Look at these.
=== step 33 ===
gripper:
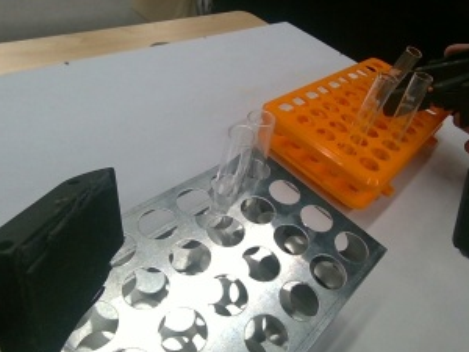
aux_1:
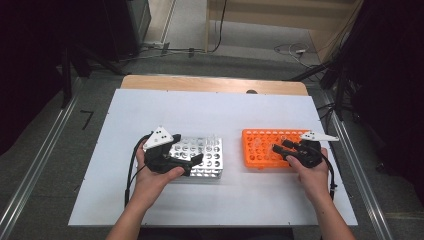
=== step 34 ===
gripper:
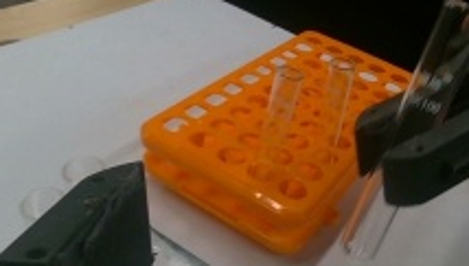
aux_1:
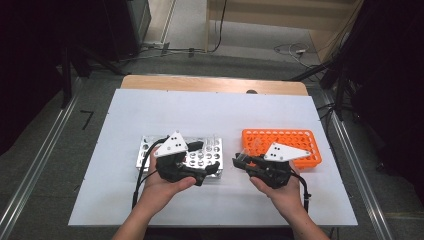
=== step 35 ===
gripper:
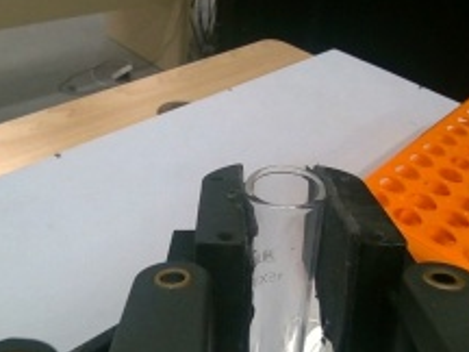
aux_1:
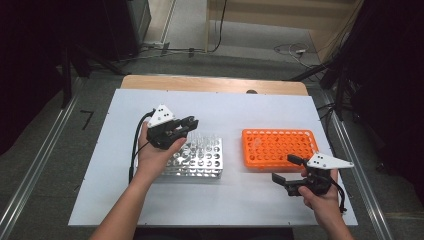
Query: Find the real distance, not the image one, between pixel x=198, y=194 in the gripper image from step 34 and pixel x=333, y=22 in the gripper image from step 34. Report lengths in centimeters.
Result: approx. 99.0 cm
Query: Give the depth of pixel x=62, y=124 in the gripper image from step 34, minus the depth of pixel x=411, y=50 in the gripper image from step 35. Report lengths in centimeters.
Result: -81.3 cm
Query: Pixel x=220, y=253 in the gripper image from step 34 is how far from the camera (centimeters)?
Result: approx. 29.4 cm
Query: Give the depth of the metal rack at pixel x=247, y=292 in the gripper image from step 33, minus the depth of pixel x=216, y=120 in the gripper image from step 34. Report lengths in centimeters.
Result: -18.0 cm
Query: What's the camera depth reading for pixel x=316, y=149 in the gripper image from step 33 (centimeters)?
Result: approx. 27.7 cm
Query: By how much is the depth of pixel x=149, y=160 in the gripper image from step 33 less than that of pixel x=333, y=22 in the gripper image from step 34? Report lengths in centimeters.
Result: 90.9 cm
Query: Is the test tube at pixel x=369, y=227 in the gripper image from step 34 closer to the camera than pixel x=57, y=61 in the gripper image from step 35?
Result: yes
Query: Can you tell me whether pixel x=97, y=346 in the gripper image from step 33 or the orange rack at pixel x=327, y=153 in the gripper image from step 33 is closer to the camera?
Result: pixel x=97, y=346 in the gripper image from step 33
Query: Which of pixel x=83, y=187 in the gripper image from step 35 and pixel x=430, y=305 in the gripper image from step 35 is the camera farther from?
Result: pixel x=83, y=187 in the gripper image from step 35
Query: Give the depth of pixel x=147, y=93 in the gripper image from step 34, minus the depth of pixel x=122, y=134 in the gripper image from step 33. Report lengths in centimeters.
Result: 11.7 cm
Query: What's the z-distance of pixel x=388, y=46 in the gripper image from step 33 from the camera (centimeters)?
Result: approx. 106.3 cm
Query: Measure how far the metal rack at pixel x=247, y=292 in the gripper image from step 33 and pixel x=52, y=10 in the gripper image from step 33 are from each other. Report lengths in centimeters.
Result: approx. 216.4 cm
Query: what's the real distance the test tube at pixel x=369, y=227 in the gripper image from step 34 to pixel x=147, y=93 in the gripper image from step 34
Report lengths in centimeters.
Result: approx. 30.0 cm
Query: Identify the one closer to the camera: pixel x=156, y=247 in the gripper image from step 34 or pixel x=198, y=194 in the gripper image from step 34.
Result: pixel x=156, y=247 in the gripper image from step 34
